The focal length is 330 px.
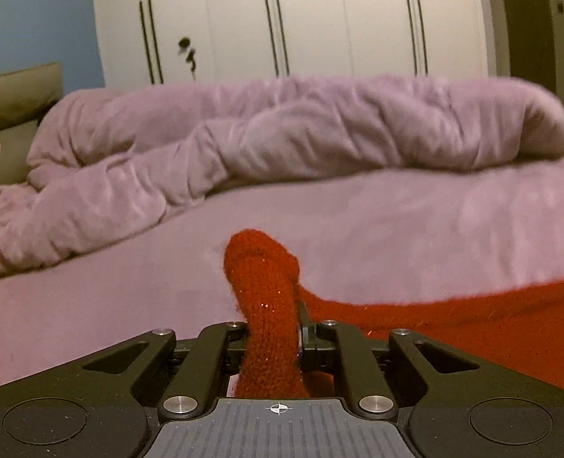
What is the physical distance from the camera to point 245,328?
0.363 feet

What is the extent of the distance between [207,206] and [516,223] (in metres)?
0.53

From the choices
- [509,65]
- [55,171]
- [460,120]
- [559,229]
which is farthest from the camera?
[509,65]

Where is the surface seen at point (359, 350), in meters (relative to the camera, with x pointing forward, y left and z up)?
(0.087, -0.022, -0.034)

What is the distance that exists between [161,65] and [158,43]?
0.15 meters

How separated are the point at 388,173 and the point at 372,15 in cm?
140.5

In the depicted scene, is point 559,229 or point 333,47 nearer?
point 559,229

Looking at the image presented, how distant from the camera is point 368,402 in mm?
62

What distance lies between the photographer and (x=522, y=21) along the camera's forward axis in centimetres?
210.3

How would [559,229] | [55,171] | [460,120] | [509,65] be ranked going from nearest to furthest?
[559,229] < [460,120] < [55,171] < [509,65]

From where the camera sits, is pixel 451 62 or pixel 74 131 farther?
pixel 451 62

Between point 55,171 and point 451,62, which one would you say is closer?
point 55,171

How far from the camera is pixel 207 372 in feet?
0.25

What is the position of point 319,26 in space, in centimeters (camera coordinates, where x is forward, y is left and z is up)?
(158.6, -20.8, 111.6)

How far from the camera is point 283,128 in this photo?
639 mm

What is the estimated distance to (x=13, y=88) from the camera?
93.8 centimetres

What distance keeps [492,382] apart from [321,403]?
0.136 ft

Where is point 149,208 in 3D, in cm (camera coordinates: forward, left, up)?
(58.2, 24.5, 3.7)

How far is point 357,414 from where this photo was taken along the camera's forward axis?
6.0 centimetres

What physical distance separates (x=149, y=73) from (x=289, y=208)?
5.877 feet

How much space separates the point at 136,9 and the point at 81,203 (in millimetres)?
1831

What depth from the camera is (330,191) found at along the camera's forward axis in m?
0.59

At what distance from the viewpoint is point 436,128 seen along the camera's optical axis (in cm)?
58.6
